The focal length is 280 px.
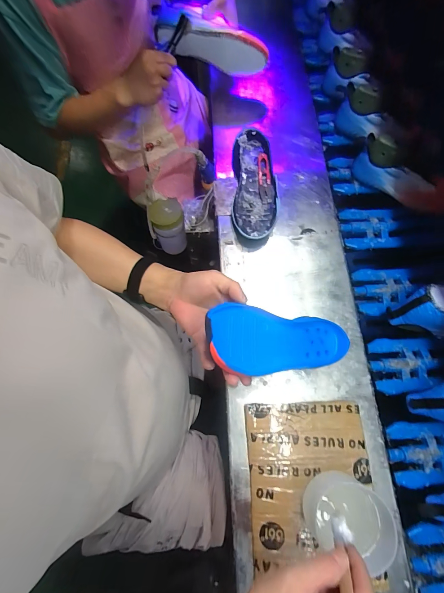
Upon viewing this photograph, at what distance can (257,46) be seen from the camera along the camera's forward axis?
57.2 centimetres

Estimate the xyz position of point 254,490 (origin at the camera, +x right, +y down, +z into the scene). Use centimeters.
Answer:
(4.7, 28.2, 40.6)

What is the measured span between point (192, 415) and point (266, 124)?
670 mm

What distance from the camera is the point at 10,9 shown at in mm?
493

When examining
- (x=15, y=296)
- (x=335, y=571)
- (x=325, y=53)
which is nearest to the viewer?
(x=15, y=296)

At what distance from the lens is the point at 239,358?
0.372m

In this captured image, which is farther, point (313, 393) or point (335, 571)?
point (313, 393)

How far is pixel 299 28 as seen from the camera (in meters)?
0.831

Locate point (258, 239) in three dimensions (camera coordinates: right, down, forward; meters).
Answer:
(0.070, -0.109, 0.533)

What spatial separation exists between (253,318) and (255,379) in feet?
0.435

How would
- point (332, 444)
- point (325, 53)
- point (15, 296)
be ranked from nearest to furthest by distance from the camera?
point (15, 296) → point (332, 444) → point (325, 53)

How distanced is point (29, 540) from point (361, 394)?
1.459 ft

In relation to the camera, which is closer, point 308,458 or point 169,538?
point 308,458

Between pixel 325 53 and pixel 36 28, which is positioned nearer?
pixel 36 28

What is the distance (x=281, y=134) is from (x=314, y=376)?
1.773 ft

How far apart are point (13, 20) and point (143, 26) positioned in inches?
10.39

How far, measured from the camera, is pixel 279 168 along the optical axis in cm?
61.2

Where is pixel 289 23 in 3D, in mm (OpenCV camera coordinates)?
(214, -867, 889)

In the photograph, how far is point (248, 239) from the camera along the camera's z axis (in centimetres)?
54.2

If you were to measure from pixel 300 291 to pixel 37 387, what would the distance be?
417 mm

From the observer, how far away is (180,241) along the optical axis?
27.02 inches

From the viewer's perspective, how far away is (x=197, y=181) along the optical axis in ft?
2.808

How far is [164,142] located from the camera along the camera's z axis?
78.1 cm
